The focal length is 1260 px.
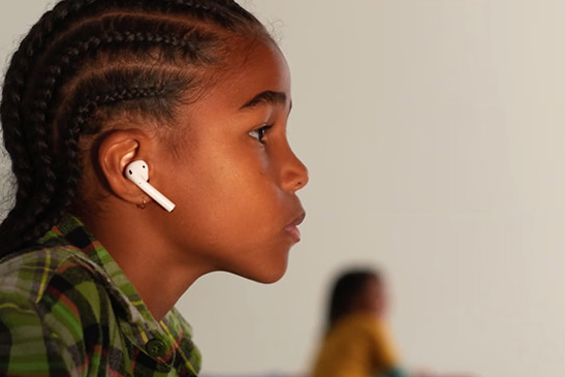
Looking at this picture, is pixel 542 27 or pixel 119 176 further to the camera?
pixel 542 27

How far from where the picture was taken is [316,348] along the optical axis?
4903 mm

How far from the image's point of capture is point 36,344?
0.83 meters

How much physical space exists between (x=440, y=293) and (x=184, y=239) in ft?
13.6

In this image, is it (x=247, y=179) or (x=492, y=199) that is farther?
(x=492, y=199)

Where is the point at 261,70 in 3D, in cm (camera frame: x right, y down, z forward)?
(-2, -10, 111)

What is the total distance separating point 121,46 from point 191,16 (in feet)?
0.22

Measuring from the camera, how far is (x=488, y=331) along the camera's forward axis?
5.08 metres

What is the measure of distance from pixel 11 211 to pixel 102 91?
15 centimetres

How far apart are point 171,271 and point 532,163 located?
4186 mm

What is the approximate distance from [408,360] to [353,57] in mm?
1280

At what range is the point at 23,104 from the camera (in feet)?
3.67

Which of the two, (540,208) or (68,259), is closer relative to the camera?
(68,259)

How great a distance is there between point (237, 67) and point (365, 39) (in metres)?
4.21

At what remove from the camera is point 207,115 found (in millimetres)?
1083

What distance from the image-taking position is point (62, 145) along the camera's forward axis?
3.57 ft

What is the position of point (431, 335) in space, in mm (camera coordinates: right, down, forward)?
(609, 601, 5140)

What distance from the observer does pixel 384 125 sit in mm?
5226

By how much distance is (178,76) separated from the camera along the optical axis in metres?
1.08

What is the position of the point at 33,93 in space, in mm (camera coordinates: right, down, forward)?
(-218, -83, 1105)

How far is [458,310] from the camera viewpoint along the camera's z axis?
512 cm
